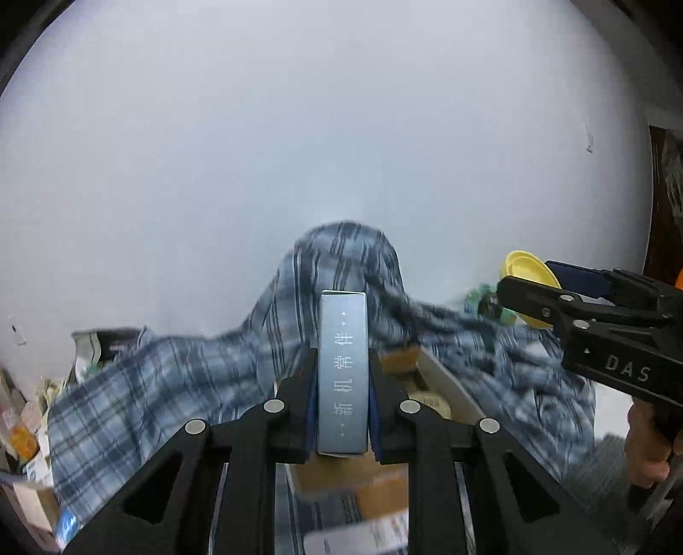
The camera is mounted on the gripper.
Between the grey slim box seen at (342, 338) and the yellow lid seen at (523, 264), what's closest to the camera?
Looks like the grey slim box.
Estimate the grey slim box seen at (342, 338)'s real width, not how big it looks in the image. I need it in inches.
Looks like 0.8 in.
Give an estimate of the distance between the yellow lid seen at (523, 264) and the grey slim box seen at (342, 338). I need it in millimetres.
About 137 mm, straight-line.
